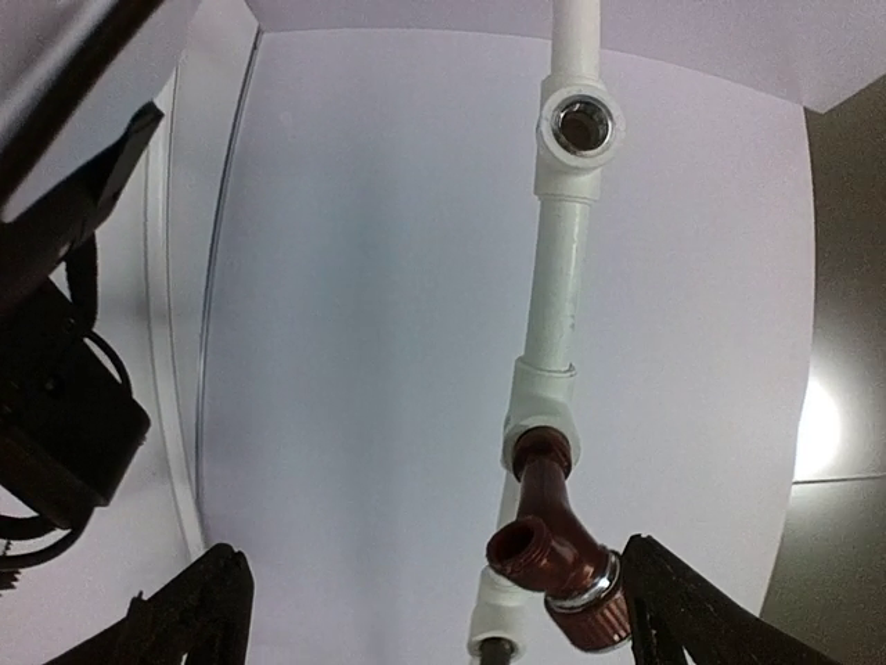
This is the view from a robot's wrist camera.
Q: Relative to my gripper, is the brown tap on the left or the right?
A: Right
Q: How far forward along the tool axis does the brown tap sit relative to the gripper's fingertips? No need to be exact.
A: 29 mm
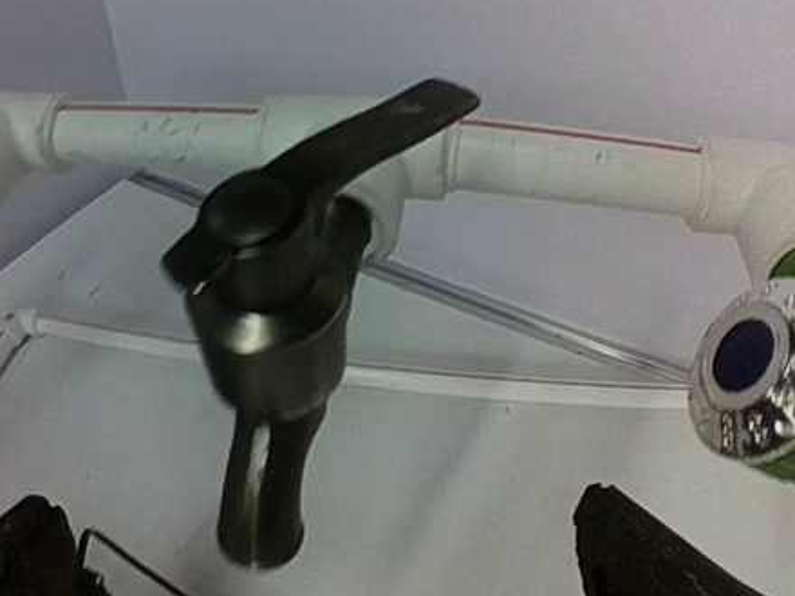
Q: Relative to my gripper, is the green faucet on the left or the right?
A: Right
Q: How far forward along the tool axis does the green faucet sit relative to the gripper's fingertips? No need to be exact.
A: 5 mm
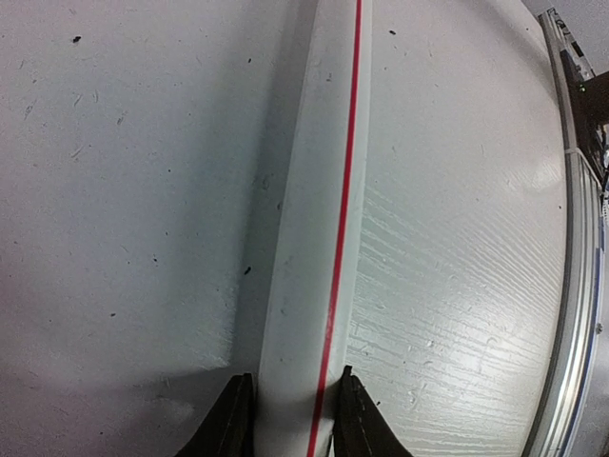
Q: How far forward along the tool axis does the white pipe sit relative to the gripper's fingertips? No need to be exact.
A: 23 mm
